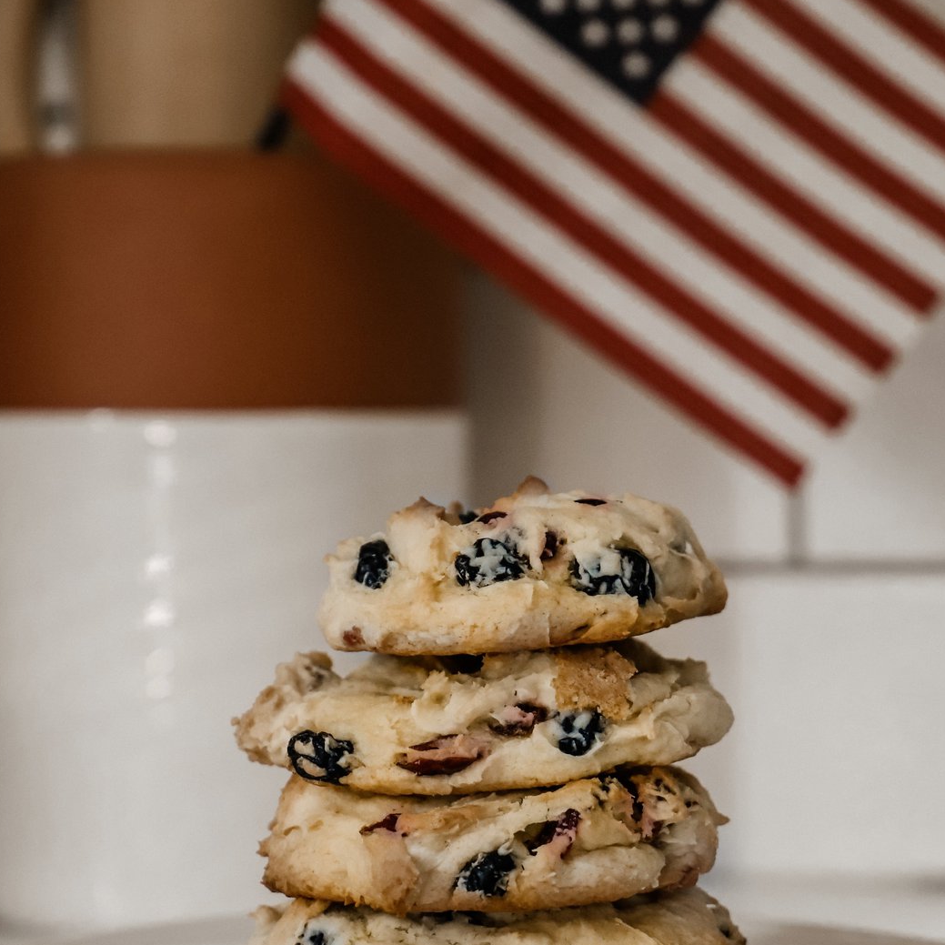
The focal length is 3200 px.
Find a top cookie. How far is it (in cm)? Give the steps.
Position in the image: (517, 575)
Edges: (325, 597), (707, 560)
Apparent span = √((707 - 325)² + (597 - 560)²) = 384 px
True span ≈ 5.9 cm
Distance = focal length × true span / apparent span = 3200 × 5.9 / 384 = 49.2 cm
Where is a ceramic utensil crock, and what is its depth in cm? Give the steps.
Position in the image: (168, 495)
Edges: (70, 920), (245, 156)
Apparent span = √((245 - 70)² + (920 - 156)²) = 784 px
True span ≈ 17.4 cm
Distance = focal length × true span / apparent span = 3200 × 17.4 / 784 = 71.0 cm
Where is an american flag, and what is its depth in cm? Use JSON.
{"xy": [659, 96], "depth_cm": 72.6}
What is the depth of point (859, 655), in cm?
77.1
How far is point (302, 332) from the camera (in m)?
0.709
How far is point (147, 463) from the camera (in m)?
0.705
